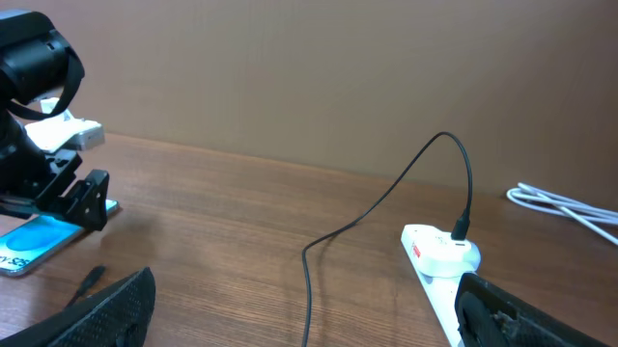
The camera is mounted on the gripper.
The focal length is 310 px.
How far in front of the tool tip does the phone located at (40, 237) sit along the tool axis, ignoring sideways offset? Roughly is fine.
Roughly 22 cm.

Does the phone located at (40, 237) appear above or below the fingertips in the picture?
Above.

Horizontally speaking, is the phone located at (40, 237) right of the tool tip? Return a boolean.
false

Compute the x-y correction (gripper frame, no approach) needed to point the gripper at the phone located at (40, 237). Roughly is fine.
30 cm to the left, 14 cm down.

